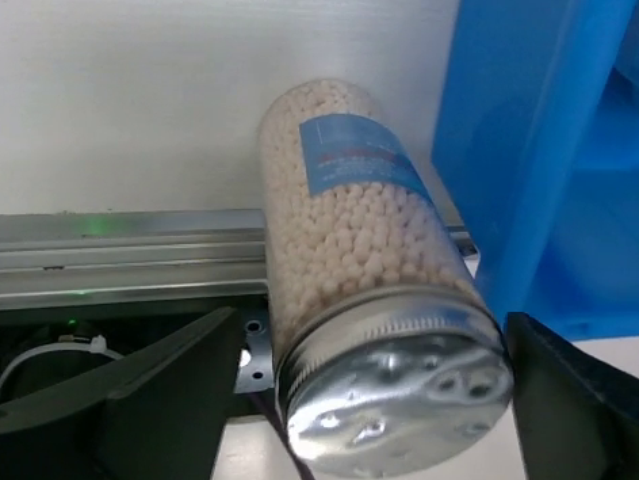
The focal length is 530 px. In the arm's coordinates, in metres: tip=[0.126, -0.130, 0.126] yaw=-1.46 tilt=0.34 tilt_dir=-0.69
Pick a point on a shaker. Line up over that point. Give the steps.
Shaker: pixel (372, 326)
Where the gripper would land: (370, 322)
Error right in the picture ≈ -0.005 m
Error up in the picture ≈ 0.026 m
Picture right, in the arm's axes = (cos(yaw), sin(yaw)) = (cos(-1.46), sin(-1.46)) = (0.111, -0.994)
Picture up, in the arm's axes = (-sin(yaw), cos(yaw)) = (0.994, 0.111)
Move = error right × picture right + error up × picture up = -0.005 × (0.111, -0.994) + 0.026 × (0.994, 0.111) = (0.025, 0.008) m
Goal = tip + move = (0.126, -0.130) + (0.025, 0.008) = (0.151, -0.122) m
Length of the move = √(0.025² + 0.008²) = 0.026 m
Already lined up (within 0.02 m)? 0.026 ≥ 0.02, so no
